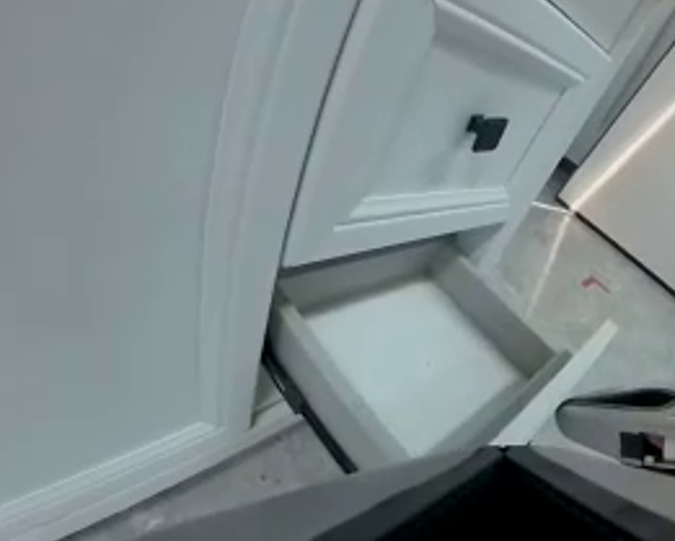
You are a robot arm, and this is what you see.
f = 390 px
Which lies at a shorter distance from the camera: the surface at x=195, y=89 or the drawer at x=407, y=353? The surface at x=195, y=89
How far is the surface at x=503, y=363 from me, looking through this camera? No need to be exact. Approximately 46 centimeters
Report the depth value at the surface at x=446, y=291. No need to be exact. Approximately 53 centimeters
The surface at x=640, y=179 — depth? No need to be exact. Approximately 163 centimeters
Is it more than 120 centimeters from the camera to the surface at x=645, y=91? Yep
